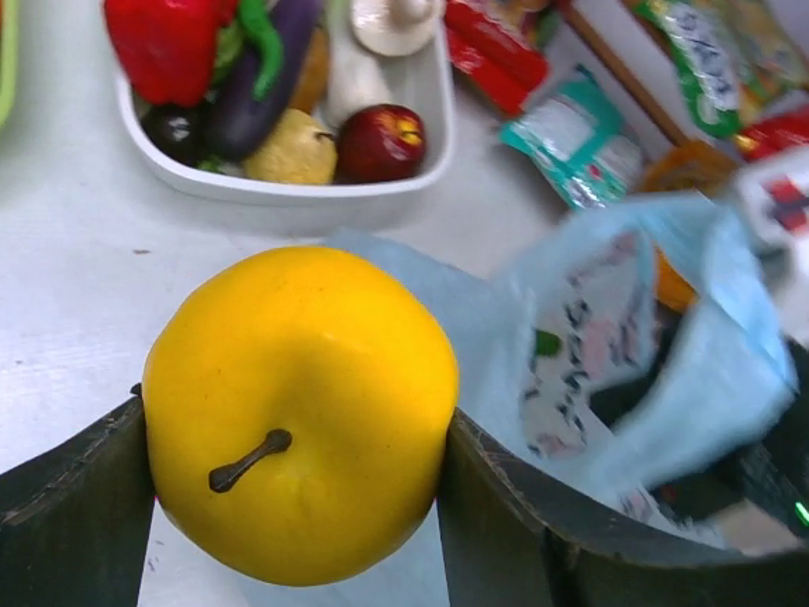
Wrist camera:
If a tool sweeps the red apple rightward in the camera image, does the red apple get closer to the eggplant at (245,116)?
no

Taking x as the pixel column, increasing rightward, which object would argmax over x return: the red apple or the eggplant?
the red apple

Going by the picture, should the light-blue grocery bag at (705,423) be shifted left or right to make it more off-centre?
right

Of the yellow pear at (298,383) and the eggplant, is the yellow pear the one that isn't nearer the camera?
no

